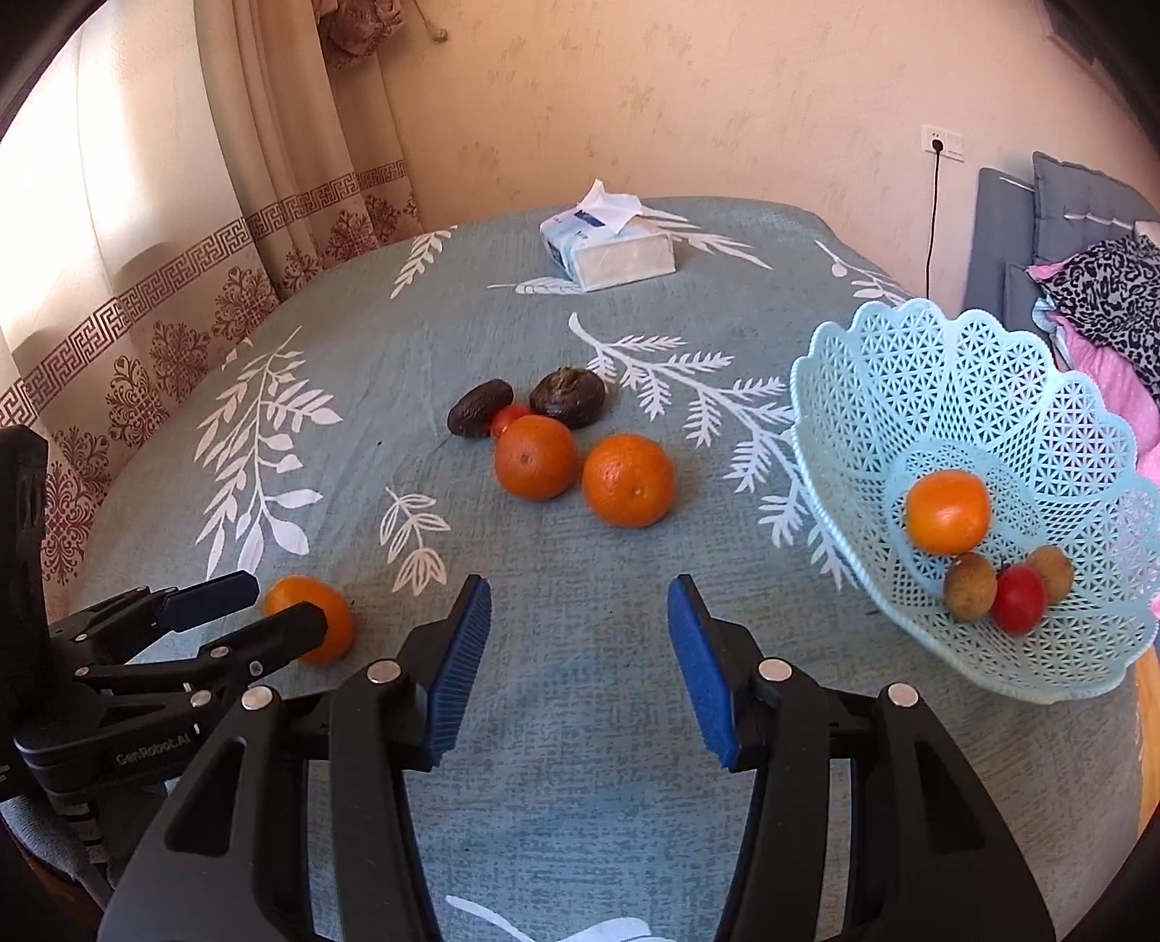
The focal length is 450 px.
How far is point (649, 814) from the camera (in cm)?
10.7
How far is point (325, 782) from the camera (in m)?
0.122
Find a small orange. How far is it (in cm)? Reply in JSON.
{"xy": [630, 479], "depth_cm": 17.4}
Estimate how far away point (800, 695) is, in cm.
6.7
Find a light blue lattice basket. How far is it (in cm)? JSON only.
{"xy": [908, 393], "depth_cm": 19.1}
